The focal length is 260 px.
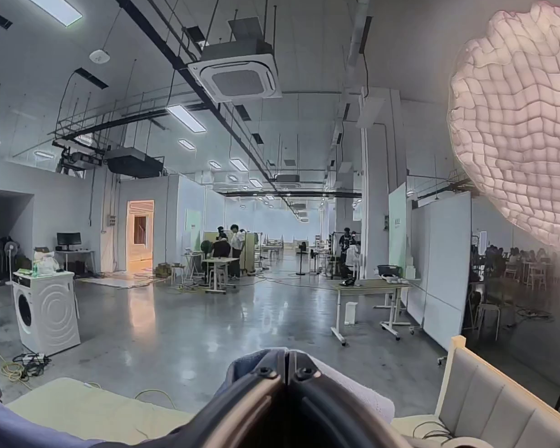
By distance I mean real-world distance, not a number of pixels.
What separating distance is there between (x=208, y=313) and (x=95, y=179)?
19.205 feet

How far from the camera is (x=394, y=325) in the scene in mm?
3338

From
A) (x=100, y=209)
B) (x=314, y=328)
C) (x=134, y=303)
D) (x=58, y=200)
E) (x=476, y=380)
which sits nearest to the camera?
(x=476, y=380)

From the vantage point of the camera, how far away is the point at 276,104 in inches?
265.57

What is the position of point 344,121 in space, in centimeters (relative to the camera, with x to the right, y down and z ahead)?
(175.3, -285.0, 665.4)

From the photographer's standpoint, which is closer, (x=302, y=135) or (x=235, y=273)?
(x=235, y=273)

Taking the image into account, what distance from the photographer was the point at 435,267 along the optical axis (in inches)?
113.08

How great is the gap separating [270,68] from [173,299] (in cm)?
431.7

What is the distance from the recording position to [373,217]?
227.42 inches

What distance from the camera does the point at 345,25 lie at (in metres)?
3.799

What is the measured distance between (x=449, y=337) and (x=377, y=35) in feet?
16.810

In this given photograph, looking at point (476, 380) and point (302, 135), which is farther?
point (302, 135)

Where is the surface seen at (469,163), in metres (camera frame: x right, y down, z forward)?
(0.709, -0.246, 0.789)

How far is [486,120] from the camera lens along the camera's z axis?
0.626m

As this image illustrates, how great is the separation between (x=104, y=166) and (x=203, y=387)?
7373 mm

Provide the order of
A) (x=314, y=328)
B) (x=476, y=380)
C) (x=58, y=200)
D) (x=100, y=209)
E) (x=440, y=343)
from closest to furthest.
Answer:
(x=476, y=380), (x=440, y=343), (x=314, y=328), (x=58, y=200), (x=100, y=209)

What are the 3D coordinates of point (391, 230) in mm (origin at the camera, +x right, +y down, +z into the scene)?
(1919, 81, 4196)

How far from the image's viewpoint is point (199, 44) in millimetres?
4289

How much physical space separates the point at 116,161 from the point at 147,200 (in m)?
1.486

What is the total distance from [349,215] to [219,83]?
5.031 metres

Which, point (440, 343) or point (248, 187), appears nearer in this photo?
point (440, 343)

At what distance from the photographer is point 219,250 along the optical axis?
633.6cm

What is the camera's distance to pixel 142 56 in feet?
13.998
